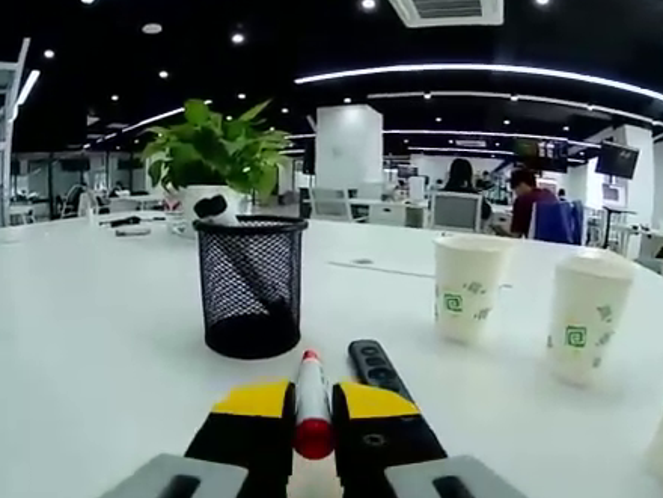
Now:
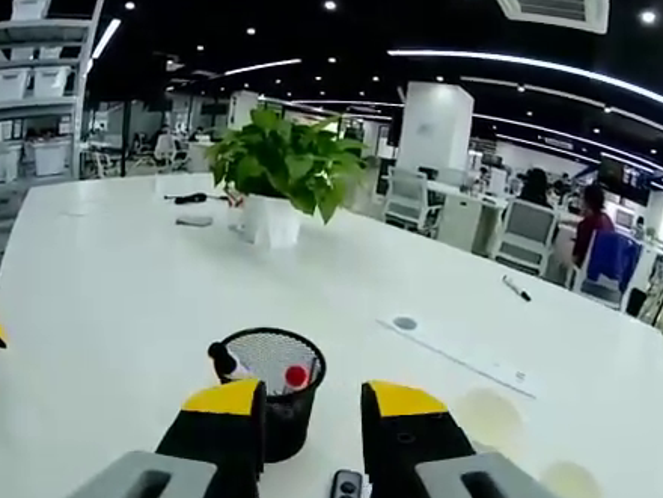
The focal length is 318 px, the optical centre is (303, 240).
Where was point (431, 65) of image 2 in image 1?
[338, 88]
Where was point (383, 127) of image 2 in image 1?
[297, 160]
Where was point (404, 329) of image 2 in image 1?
[362, 264]
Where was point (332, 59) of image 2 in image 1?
[241, 95]
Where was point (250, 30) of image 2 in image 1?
[163, 74]
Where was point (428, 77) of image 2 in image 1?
[336, 101]
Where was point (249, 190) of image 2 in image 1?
[187, 182]
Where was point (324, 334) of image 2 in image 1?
hidden
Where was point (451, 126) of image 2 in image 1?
[363, 145]
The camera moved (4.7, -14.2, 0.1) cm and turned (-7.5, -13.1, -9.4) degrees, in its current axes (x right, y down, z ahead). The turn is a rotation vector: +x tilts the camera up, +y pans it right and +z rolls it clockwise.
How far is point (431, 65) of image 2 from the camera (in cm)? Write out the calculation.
Same point in image 1: (338, 88)
Lens distortion: too large to triangulate
Depth by eye ≈ 436.0 cm
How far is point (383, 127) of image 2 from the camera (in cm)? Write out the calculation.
Same point in image 1: (297, 160)
Lens distortion: too large to triangulate
Depth by eye ≈ 534.6 cm
